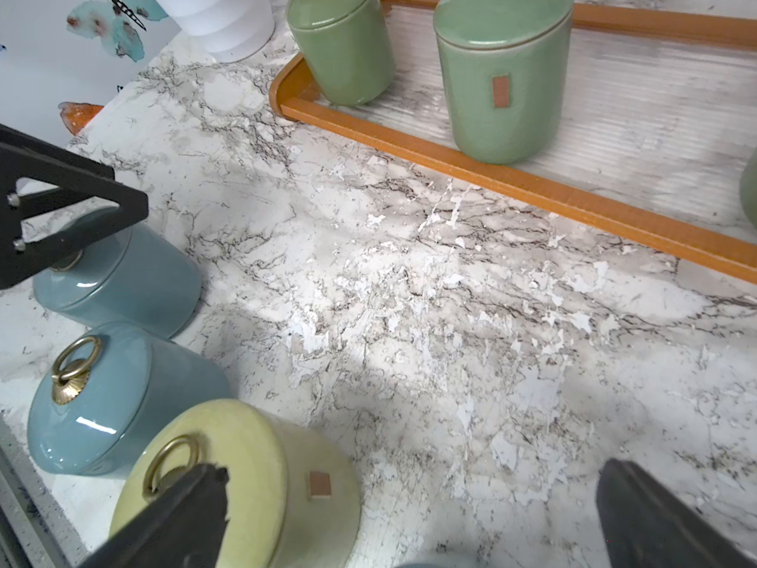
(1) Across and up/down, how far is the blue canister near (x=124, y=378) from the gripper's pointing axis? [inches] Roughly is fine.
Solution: 6 in left, 2 in down.
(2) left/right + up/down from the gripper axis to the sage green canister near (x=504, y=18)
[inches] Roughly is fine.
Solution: 2 in right, 4 in up.
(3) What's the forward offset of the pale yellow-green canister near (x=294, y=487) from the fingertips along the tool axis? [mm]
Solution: Approx. 41 mm.
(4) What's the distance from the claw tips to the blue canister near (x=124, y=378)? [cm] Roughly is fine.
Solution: Approx. 18 cm.
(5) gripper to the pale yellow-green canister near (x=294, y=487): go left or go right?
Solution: Left.
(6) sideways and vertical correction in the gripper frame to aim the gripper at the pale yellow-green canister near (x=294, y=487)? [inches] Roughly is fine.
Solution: 2 in left, 2 in down.
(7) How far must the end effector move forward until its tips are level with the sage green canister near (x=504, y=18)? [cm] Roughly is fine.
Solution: Approx. 18 cm.
